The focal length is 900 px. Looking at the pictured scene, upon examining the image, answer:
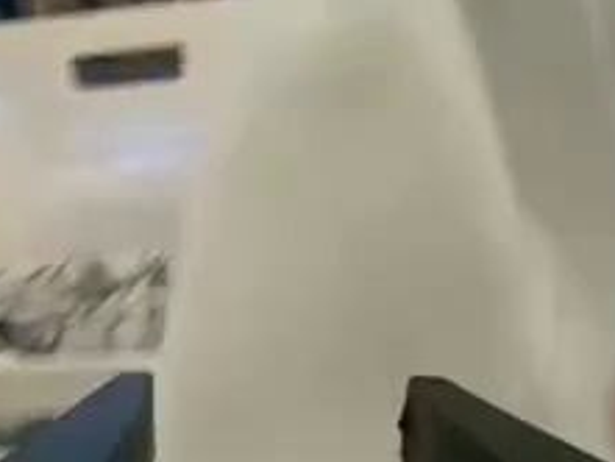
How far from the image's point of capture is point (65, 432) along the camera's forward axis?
3.31 inches

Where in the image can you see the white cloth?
(443,115)

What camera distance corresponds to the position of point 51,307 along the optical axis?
1.718 feet

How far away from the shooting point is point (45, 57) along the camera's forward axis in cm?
60.1

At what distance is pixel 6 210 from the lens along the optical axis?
25.68 inches

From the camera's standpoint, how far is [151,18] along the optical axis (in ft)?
1.942

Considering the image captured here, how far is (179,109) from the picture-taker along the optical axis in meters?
0.623

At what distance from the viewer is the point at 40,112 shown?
0.620m

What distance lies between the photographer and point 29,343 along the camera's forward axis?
1.597 feet
